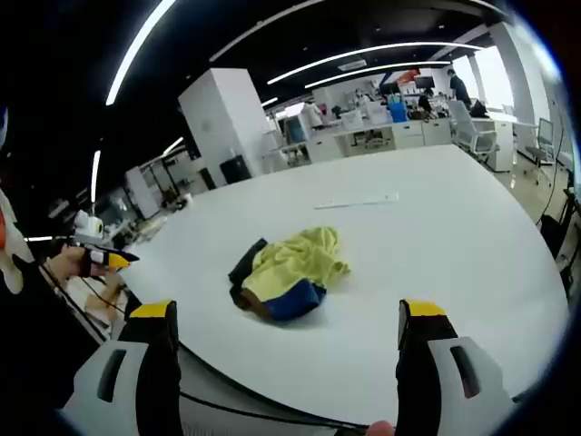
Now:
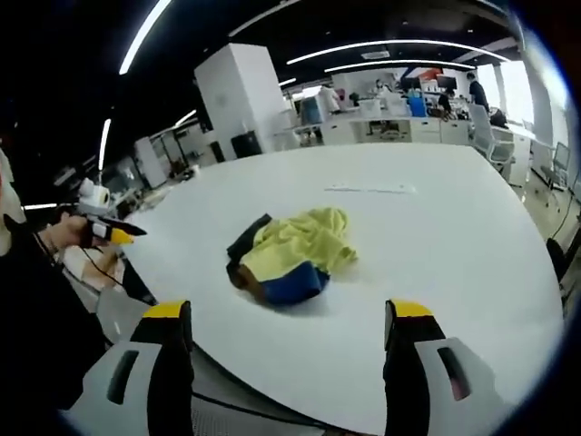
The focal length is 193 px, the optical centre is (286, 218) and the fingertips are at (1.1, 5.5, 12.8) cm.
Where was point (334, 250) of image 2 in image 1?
[327, 265]
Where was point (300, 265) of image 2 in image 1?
[298, 283]
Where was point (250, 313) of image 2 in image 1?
[254, 331]
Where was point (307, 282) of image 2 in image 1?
[306, 298]
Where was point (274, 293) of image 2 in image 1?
[277, 310]
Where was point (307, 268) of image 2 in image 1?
[305, 284]
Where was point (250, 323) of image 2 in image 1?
[256, 340]
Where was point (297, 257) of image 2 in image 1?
[294, 275]
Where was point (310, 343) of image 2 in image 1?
[314, 352]
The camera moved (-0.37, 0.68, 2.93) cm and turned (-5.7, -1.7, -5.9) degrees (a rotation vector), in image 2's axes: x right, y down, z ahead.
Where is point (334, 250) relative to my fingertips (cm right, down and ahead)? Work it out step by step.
In image 1: (327, 265)
Lens distortion: small
Corrected for the turn = (327, 265) rotated by (5.7, 1.7, 5.9) degrees = (328, 250)
Shift in x = 328 - 334 = -6 px, too small to triangulate
Estimated depth ≈ 32.7 cm
Right of the camera ≈ 8.3 cm
Down from the camera ≈ 5.6 cm
From the fingertips = (right, down, depth) - fingertips = (8.3, 5.6, 32.7) - (1.1, 5.5, 12.8) = (7.2, 0.1, 19.9) cm
Between the fingers? no
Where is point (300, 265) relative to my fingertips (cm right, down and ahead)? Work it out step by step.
In image 1: (298, 283)
Lens distortion: small
Corrected for the turn = (298, 283) rotated by (5.7, 1.7, 5.9) degrees = (298, 264)
Shift in x = 298 - 300 = -2 px, too small to triangulate
Estimated depth ≈ 33.6 cm
Right of the camera ≈ 2.5 cm
Down from the camera ≈ 8.4 cm
From the fingertips = (right, down, depth) - fingertips = (2.5, 8.4, 33.6) - (1.1, 5.5, 12.8) = (1.4, 2.9, 20.8) cm
Between the fingers? no
